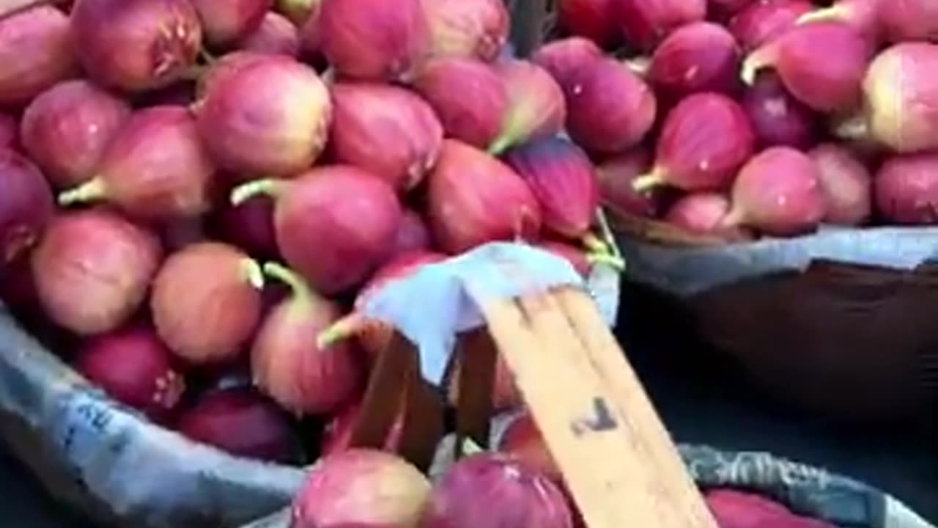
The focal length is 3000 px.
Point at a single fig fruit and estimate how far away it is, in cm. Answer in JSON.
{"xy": [331, 224], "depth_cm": 104.9}
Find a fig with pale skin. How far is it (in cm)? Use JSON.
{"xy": [301, 353], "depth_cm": 105.3}
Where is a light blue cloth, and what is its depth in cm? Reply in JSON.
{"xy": [464, 295], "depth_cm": 87.2}
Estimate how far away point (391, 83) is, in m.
1.099
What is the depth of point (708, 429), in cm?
126.3
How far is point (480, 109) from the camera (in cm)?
110.7
